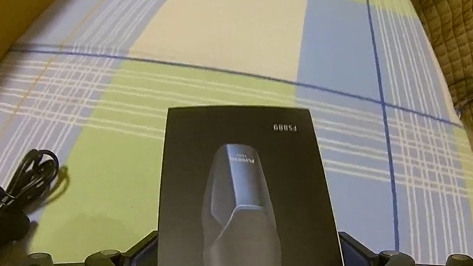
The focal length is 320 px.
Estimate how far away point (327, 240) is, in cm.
11.8
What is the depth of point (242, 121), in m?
0.15
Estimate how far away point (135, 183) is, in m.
0.19
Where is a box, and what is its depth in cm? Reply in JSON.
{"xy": [248, 241], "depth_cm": 11.4}
